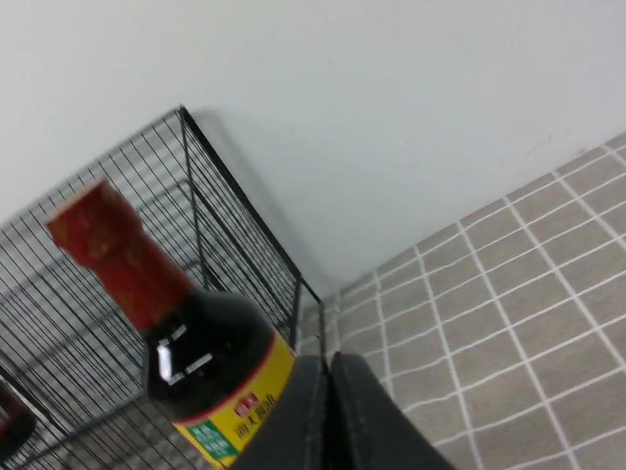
Query: How much further from the camera does the spot at pixel x=467, y=380 appear to be than the spot at pixel x=240, y=303 (cm)? Roughly is fine. Digits only.
Result: 14
Query: Could you estimate how far the spot at pixel x=86, y=279 is from the camera (cm)? Roughly is fine. Digits only.
Result: 63
Query: Camera-to-spot at pixel x=275, y=66 range (cm)? Roughly is fine. Digits only.
Result: 53
Query: What's the z-distance of the spot at pixel x=85, y=314 from the camera (cm)? Roughly is fine. Digits only.
Result: 64
Query: Tell me which of the spot at pixel x=81, y=373 and the spot at pixel x=257, y=219 is more distant from the lens.
Result: spot at pixel x=81, y=373
Query: Taking depth into account, what's the distance between the spot at pixel x=86, y=279 and the spot at pixel x=85, y=314 (cm)? Roughly is fine. Digits only.
Result: 4
